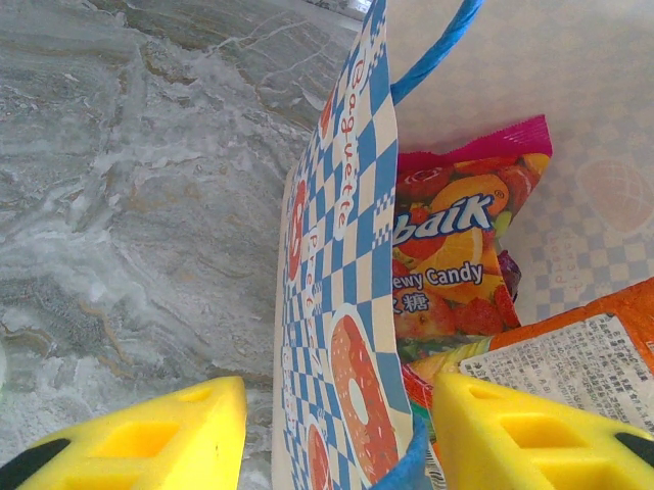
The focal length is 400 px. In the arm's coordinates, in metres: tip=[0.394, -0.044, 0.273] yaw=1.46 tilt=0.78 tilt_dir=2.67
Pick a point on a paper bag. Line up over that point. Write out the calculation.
Paper bag: at (568, 60)
Where the gripper would land: (234, 367)
Gap right in the picture ~ 0.133 m
Gap up in the picture ~ 0.152 m
Picture right, in the arm's axes = (cos(yaw), sin(yaw)) = (cos(1.46), sin(1.46)) = (0.111, 0.994)
Picture up, in the arm's axes = (-sin(yaw), cos(yaw)) = (-0.994, 0.111)
Move = gap right * picture right + gap up * picture up = 0.133 * (0.111, 0.994) + 0.152 * (-0.994, 0.111) = (-0.136, 0.149) m
Goal = tip + move = (0.394, -0.044) + (-0.136, 0.149) = (0.258, 0.105) m
Distance to move = sqrt((-0.136)**2 + 0.149**2) = 0.202 m
Lined up already (within 0.02 m)? 0.202 >= 0.02, so no
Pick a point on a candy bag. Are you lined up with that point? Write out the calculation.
Candy bag: at (460, 199)
Where the gripper would land: (234, 367)
Gap right in the picture ~ 0.111 m
Gap up in the picture ~ 0.100 m
Picture right, in the arm's axes = (cos(yaw), sin(yaw)) = (cos(1.46), sin(1.46)) = (0.111, 0.994)
Picture up, in the arm's axes = (-sin(yaw), cos(yaw)) = (-0.994, 0.111)
Move = gap right * picture right + gap up * picture up = 0.111 * (0.111, 0.994) + 0.100 * (-0.994, 0.111) = (-0.087, 0.121) m
Goal = tip + move = (0.394, -0.044) + (-0.087, 0.121) = (0.307, 0.077) m
Distance to move = sqrt((-0.087)**2 + 0.121**2) = 0.149 m
Lined up (within 0.02 m)? 0.149 >= 0.02, so no
